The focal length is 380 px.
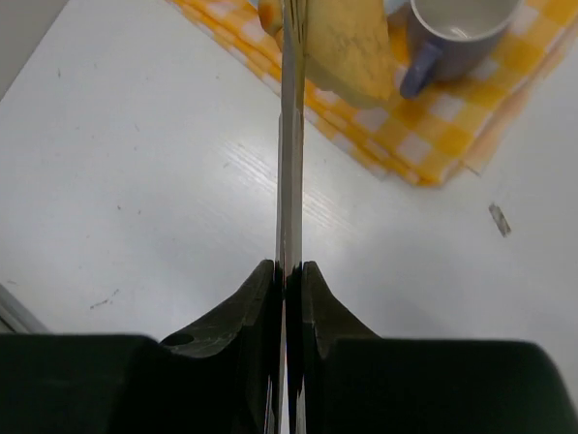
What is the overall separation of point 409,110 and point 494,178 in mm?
104

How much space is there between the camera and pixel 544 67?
34.7 cm

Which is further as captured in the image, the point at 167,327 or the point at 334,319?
the point at 167,327

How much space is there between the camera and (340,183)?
38.2 cm

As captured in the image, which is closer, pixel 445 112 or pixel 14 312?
pixel 445 112

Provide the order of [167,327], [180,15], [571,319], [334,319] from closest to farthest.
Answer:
[334,319]
[571,319]
[167,327]
[180,15]

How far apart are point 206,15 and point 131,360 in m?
0.446

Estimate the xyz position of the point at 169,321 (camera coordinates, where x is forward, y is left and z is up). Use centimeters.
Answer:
(40.8, 12.7, -11.1)

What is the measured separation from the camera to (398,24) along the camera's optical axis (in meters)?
0.374

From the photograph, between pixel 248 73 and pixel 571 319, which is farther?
pixel 248 73

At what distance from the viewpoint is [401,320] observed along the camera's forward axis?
0.359 metres

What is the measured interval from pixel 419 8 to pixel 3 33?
1.466 feet

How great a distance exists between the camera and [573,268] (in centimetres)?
33.2

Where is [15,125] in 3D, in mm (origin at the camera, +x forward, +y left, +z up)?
(469, 330, 111)

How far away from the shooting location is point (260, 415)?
0.103 m

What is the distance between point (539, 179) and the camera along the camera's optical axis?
344 mm

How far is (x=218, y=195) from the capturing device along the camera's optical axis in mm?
408

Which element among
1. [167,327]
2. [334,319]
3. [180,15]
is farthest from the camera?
[180,15]

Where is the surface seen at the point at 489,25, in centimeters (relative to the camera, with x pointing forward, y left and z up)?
(31.7, -17.2, 16.4)

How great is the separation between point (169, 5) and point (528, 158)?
0.417 metres

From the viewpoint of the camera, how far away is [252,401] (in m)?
0.086

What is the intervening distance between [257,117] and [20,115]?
0.297 metres

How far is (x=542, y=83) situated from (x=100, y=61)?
1.565 ft
